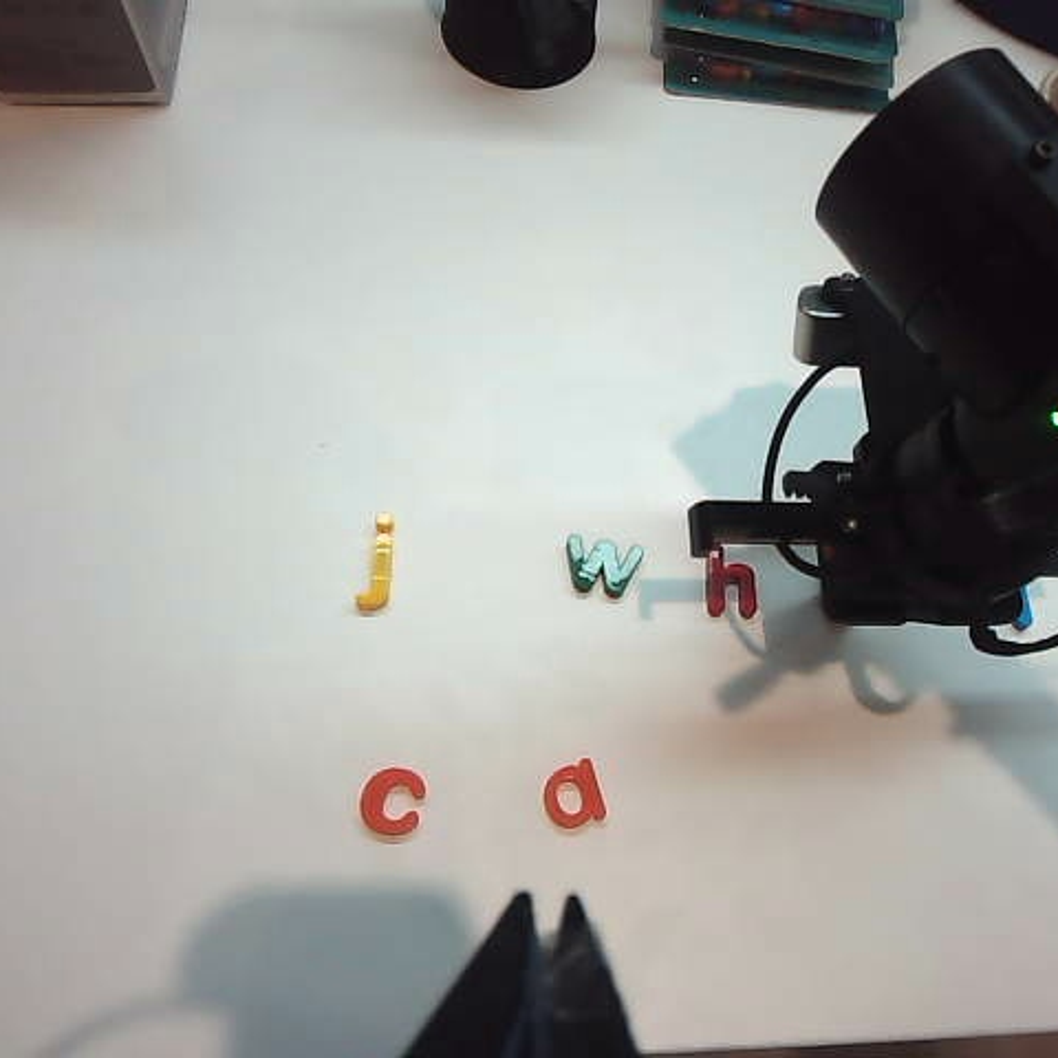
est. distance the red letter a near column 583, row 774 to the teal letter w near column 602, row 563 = 8.8 cm.
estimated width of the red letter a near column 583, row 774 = 2.1 cm.
